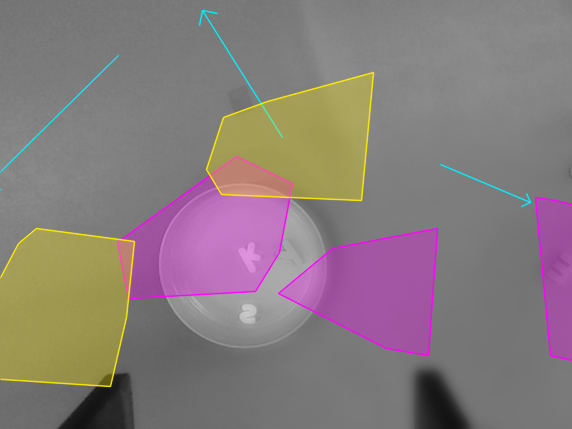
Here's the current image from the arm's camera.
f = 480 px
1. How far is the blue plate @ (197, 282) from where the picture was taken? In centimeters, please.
approx. 59.2 cm
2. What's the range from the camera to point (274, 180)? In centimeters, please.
approx. 57.7 cm
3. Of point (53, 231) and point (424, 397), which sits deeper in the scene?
point (53, 231)
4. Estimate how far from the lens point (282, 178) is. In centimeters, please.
approx. 57.6 cm
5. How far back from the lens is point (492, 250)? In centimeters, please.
approx. 57.3 cm
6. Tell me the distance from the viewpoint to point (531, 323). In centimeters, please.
approx. 58.1 cm
